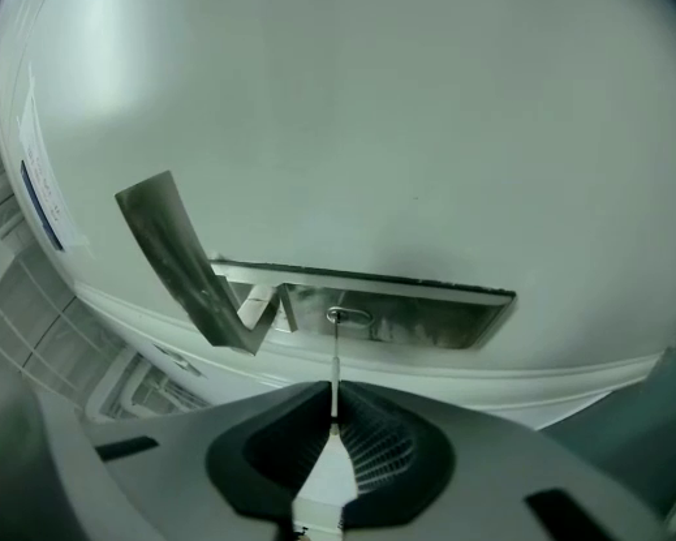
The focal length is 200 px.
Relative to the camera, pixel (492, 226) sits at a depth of 90 millimeters.
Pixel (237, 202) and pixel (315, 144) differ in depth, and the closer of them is pixel (315, 144).
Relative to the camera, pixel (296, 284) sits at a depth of 133 millimeters.
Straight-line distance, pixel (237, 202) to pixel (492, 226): 148 millimeters.
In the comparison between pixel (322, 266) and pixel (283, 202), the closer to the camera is pixel (283, 202).
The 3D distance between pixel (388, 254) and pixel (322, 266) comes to 44 millimeters.
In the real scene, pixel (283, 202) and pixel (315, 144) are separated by 37 millimeters, point to point.
